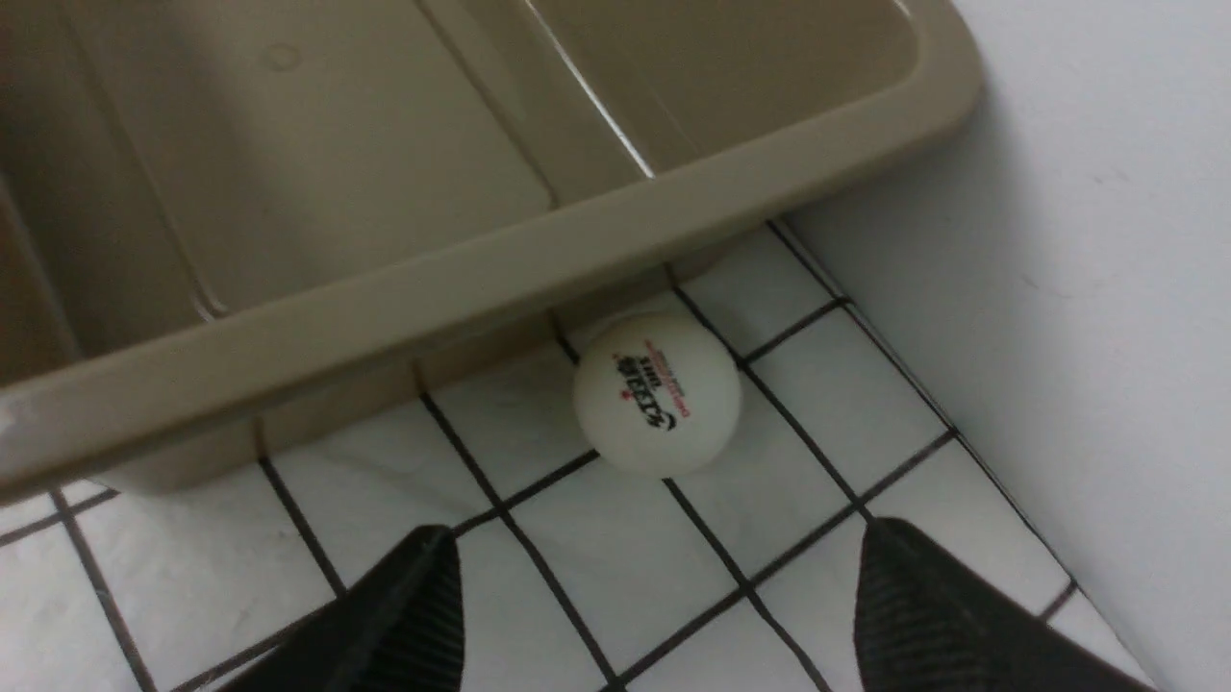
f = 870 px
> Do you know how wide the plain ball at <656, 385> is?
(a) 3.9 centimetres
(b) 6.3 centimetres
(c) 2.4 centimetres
a
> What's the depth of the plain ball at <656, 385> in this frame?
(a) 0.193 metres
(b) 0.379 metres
a
